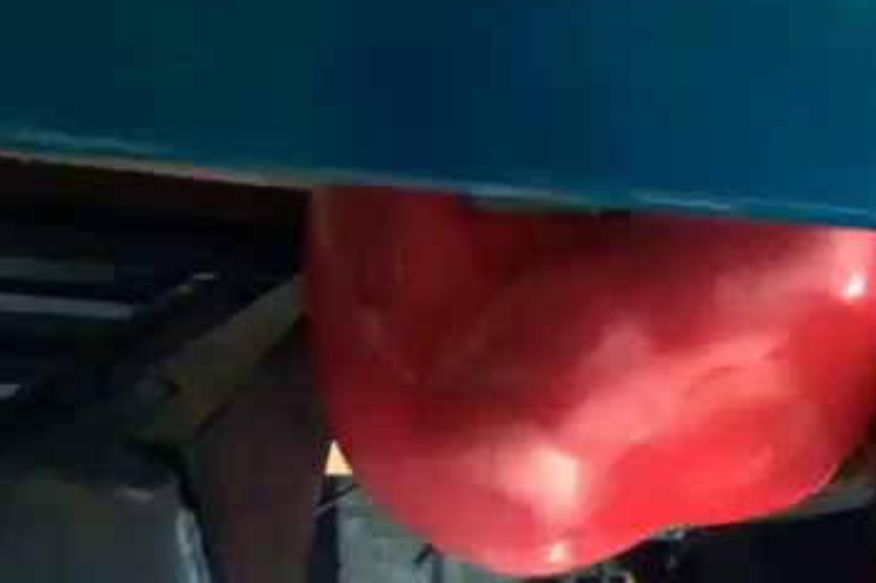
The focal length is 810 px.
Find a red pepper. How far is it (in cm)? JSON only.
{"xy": [601, 378], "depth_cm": 7.9}
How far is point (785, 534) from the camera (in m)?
0.181
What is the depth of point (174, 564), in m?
0.062
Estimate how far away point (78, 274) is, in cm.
14.0
